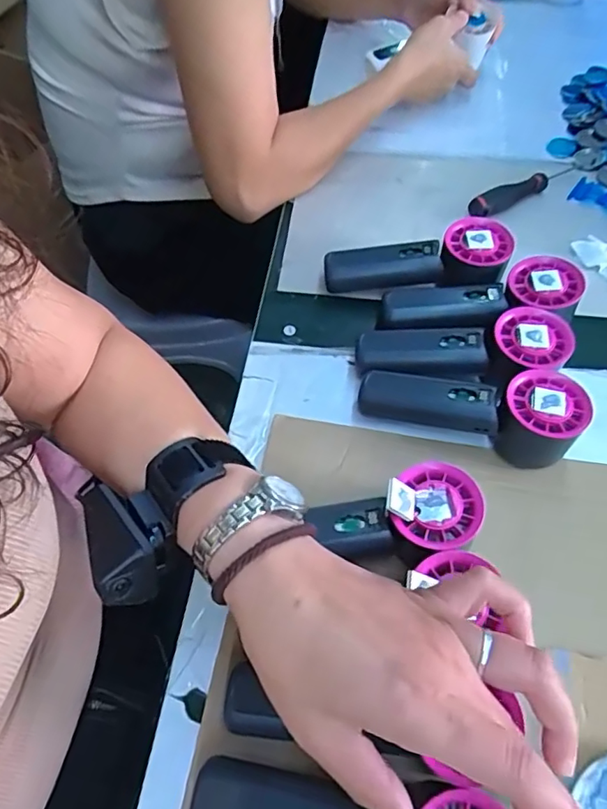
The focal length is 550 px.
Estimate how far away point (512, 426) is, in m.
0.382
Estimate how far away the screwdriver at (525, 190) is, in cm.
55.5
